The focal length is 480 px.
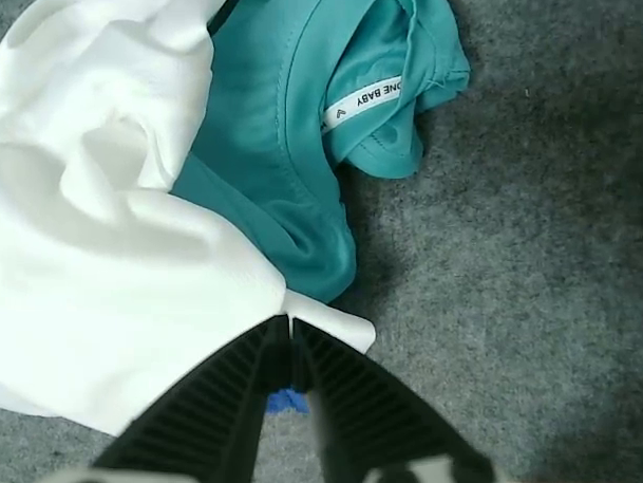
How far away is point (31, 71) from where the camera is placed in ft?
0.588

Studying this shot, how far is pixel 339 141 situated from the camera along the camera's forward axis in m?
0.239

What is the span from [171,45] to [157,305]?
0.090 m

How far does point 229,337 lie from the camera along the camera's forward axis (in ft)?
0.577

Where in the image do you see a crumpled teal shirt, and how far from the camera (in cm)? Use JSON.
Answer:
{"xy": [287, 131], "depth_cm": 21.9}

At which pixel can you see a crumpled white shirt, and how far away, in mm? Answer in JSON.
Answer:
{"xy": [98, 268], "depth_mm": 158}

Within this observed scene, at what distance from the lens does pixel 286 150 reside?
222 millimetres

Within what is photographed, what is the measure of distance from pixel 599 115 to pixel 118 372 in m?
0.244

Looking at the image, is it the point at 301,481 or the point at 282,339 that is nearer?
the point at 282,339

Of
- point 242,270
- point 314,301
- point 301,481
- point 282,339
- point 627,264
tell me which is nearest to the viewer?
point 282,339

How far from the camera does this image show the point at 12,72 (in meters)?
0.175

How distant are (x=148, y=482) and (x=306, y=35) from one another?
0.614 ft

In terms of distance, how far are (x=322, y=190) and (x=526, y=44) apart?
122 millimetres

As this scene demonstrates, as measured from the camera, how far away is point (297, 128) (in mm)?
221

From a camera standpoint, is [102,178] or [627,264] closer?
[102,178]

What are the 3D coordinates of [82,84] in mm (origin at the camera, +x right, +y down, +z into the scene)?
(-86, -57, 173)

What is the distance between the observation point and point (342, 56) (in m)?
0.220

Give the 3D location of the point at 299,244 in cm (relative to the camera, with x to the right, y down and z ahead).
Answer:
(-1.0, 0.1, 21.9)

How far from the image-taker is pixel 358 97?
229 mm
